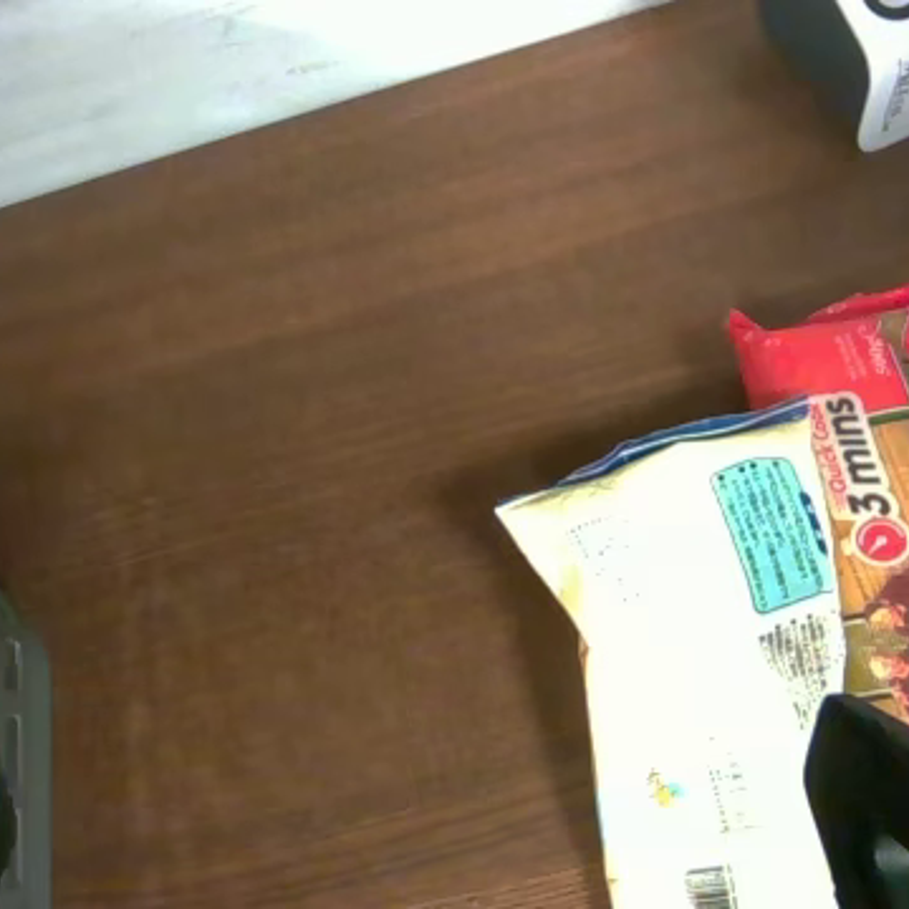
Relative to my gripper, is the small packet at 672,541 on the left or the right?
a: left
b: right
b
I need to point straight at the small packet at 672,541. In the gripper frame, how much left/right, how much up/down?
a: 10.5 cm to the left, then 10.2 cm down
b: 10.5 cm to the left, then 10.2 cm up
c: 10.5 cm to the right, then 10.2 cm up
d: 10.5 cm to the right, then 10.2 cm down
d
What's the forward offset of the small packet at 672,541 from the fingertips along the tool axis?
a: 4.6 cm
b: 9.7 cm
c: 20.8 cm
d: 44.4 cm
c
